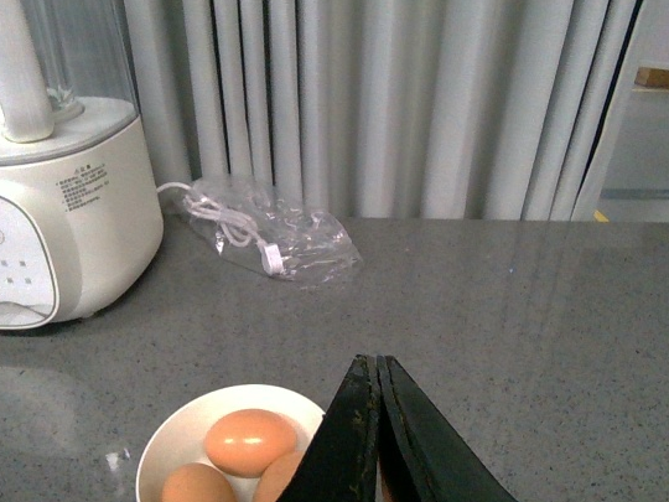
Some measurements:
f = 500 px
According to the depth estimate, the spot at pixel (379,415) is 8.4 cm from the camera.
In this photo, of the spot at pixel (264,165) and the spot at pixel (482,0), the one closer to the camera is the spot at pixel (482,0).
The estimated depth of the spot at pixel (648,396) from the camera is 39.5 cm.
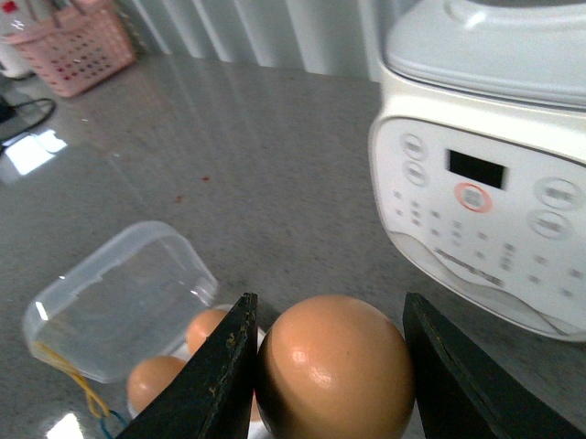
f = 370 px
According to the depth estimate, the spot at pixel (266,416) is 8.5 cm from the camera.
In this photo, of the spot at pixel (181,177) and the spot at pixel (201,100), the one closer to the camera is the spot at pixel (181,177).
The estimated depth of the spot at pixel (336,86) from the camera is 57.7 cm.
